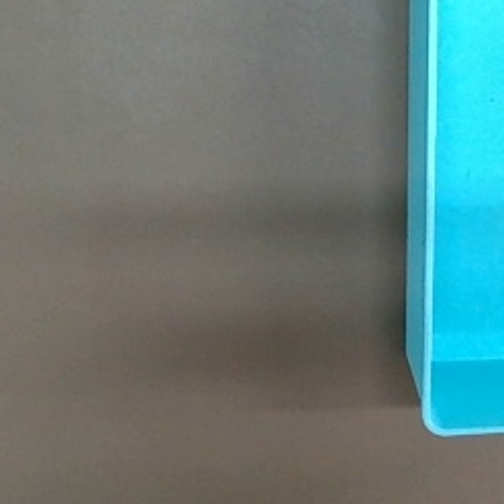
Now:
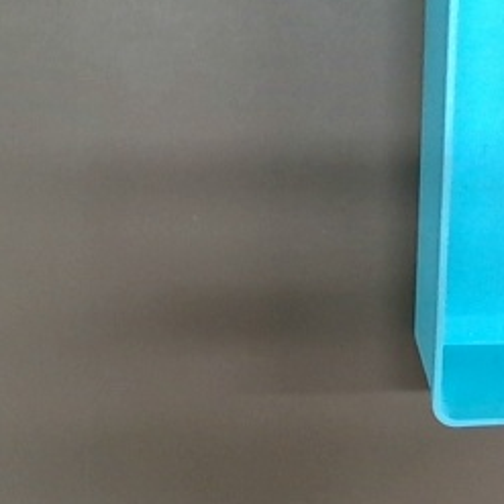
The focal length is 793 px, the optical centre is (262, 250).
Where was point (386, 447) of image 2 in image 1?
[381, 462]
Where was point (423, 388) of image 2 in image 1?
[414, 403]
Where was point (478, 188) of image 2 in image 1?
[463, 210]
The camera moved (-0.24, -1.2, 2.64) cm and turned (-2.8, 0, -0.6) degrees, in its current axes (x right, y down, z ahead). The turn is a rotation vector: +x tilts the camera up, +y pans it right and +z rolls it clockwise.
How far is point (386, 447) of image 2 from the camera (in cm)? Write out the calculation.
In image 1: (381, 462)
Lens distortion: small
With the camera's turn undone = (381, 462) rotated by (2.8, 0, 0.6) degrees = (378, 422)
Parallax in y = 422 - 447 = -25 px
Pixels from centre = 422 - 250 = 172 px
Depth = (focal length × move down - pixels from centre × move ahead) / parallax = (793 × (-1.2) - 172 × 2.64) / (-25) = (-951.6 - 454.08) / (-25) = -1405.68 / (-25) = 56.2 cm
